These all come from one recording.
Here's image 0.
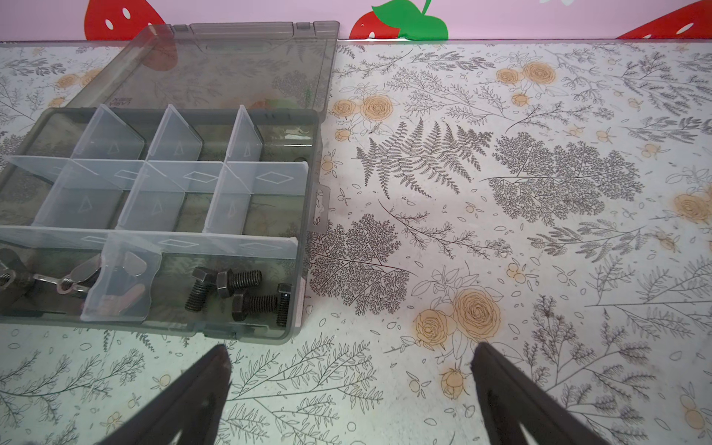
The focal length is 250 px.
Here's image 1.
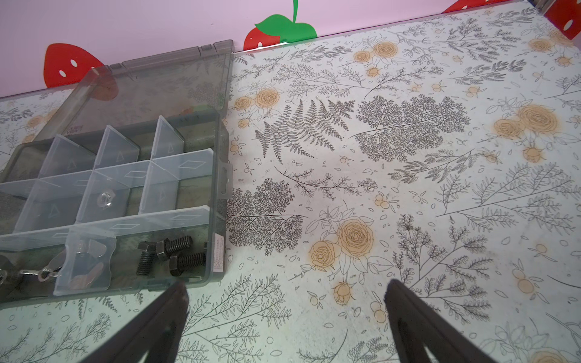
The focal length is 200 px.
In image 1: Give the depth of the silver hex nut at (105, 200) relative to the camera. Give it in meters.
0.251 metres
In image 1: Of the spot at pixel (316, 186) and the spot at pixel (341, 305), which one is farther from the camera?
the spot at pixel (316, 186)
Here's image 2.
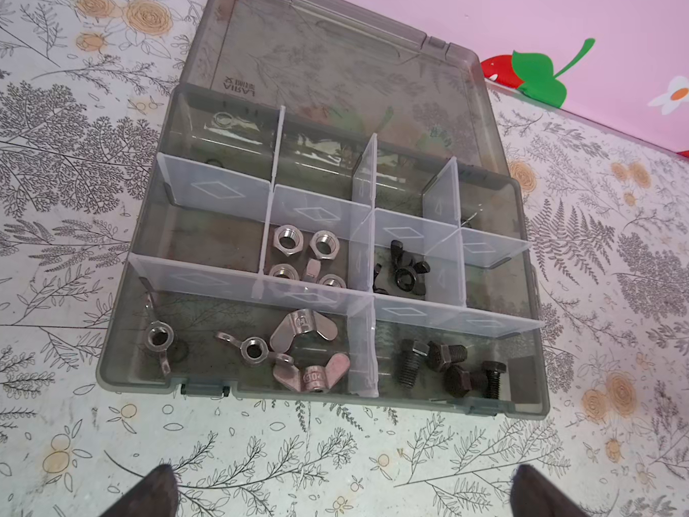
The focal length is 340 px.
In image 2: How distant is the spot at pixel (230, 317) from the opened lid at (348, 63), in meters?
0.285 metres
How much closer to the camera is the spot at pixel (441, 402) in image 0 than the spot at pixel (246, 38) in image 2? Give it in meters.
0.161 metres
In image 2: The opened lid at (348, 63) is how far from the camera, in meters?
0.384 metres
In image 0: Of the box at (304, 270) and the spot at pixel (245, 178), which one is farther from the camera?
the spot at pixel (245, 178)
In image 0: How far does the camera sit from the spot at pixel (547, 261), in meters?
0.229 metres
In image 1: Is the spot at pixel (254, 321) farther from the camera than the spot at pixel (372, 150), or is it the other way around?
the spot at pixel (372, 150)
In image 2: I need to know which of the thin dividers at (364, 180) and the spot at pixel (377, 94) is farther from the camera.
the spot at pixel (377, 94)
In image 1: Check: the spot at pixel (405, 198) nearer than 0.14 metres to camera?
no
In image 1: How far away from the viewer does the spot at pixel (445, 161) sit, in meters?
0.254 metres
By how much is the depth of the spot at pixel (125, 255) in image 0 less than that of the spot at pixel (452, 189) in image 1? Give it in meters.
0.032 metres
